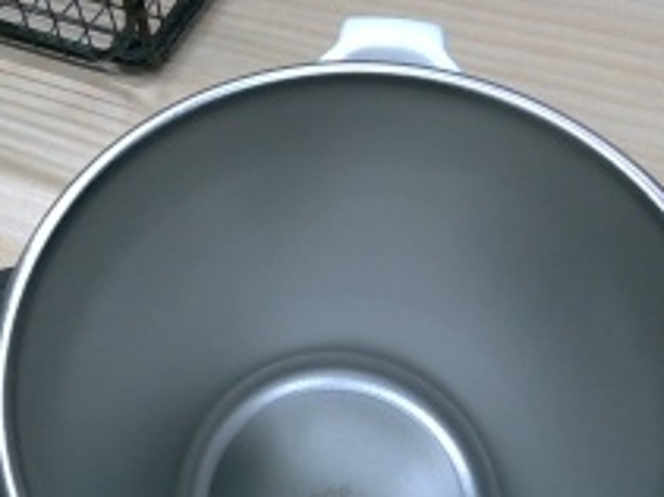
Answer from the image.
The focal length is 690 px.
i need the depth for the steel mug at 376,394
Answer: 10.6cm
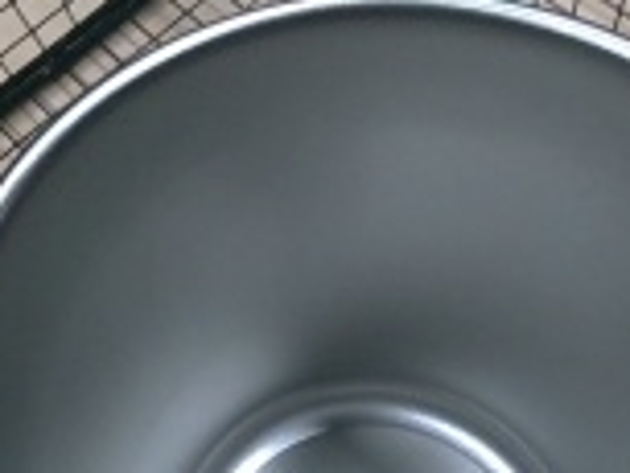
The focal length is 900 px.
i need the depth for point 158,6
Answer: 27.8cm
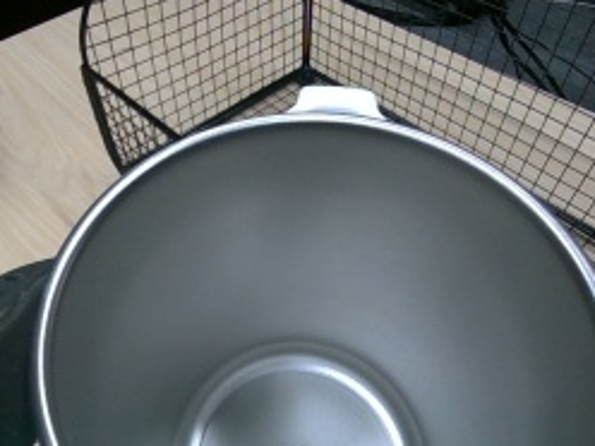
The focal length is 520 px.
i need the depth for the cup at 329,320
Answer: 10.6cm
